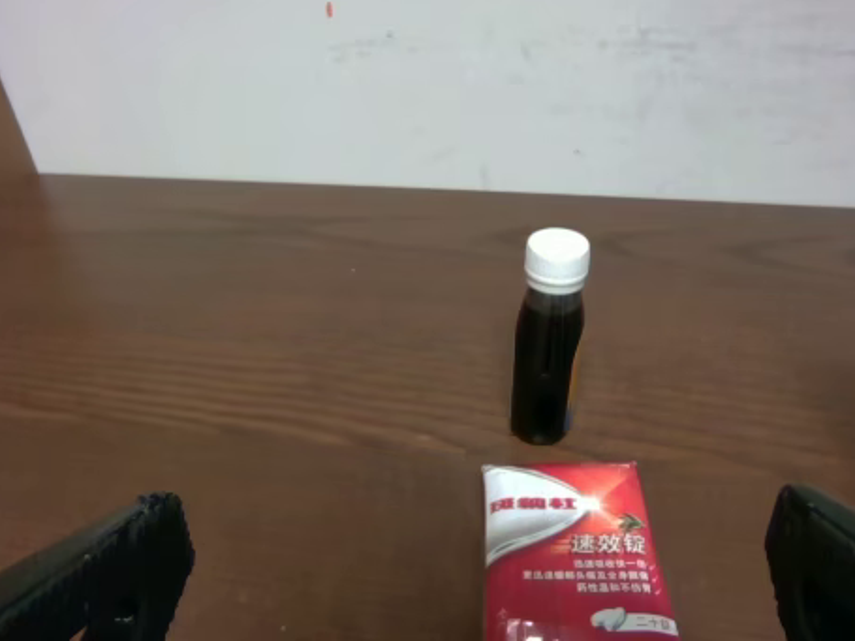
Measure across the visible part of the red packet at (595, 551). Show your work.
True size ~ 6.4 cm
Edge pixels: (488, 553), (655, 551)
Apparent size = sqrt((655 - 488)**2 + (553 - 551)**2) = 167 px
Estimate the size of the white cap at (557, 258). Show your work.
True size ~ 3.2 cm
Edge pixels: (557, 228), (557, 294)
Apparent size = 294 - 228 = 66 px
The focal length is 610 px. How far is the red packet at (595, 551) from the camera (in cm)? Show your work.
Distance from the camera = focal length * true size / apparent size = 610 * 6.4 / 167 = 23.4 cm
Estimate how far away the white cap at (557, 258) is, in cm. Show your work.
Distance from the camera = focal length * true size / apparent size = 610 * 3.2 / 66 = 29.6 cm
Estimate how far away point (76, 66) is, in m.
0.598
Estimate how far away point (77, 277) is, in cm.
48.6
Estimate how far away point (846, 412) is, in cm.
34.9
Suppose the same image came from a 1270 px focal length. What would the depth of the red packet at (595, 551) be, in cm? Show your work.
Distance from the camera = focal length * true size / apparent size = 1270 * 6.4 / 167 = 48.7 cm
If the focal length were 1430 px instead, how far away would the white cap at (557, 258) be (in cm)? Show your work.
Distance from the camera = focal length * true size / apparent size = 1430 * 3.2 / 66 = 69.3 cm
